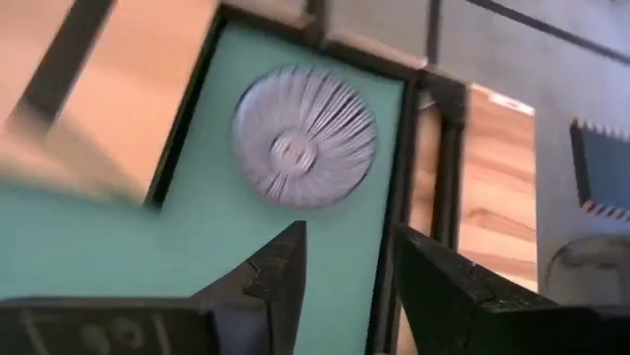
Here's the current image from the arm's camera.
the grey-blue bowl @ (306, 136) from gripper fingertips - 9 inches
